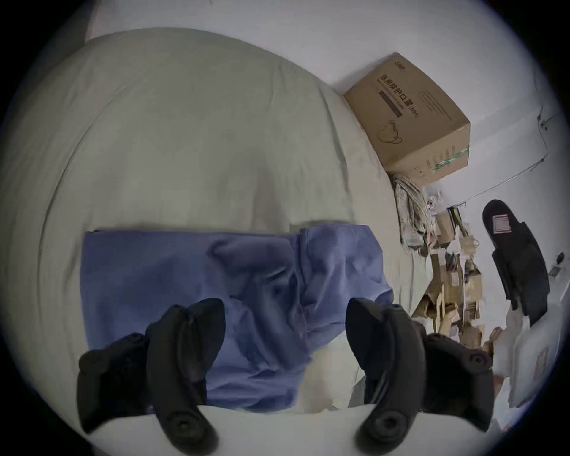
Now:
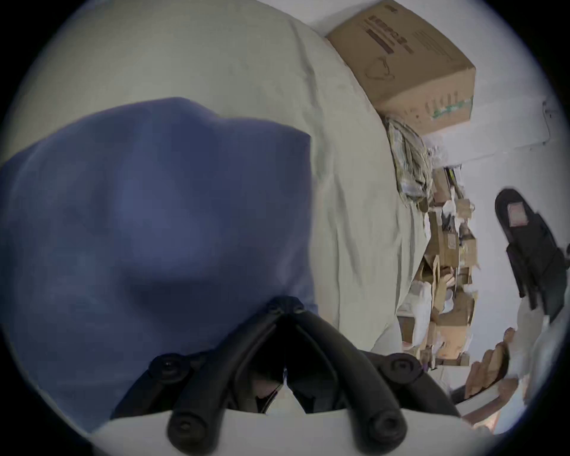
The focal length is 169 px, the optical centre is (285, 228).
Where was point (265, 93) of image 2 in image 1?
[324, 192]
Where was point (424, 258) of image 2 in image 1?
[427, 297]
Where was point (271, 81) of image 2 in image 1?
[325, 179]
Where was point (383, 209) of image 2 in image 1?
[387, 259]
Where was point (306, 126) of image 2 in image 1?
[344, 212]
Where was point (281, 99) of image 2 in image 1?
[332, 194]
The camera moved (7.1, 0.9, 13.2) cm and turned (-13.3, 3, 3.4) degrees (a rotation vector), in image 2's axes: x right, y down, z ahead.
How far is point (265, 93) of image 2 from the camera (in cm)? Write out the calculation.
Same point in image 1: (324, 192)
Lens distortion: too large to triangulate
Depth ≈ 14.4 cm
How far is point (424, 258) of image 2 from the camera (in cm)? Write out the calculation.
Same point in image 1: (427, 297)
Lens distortion: too large to triangulate
Depth ≈ 93.8 cm
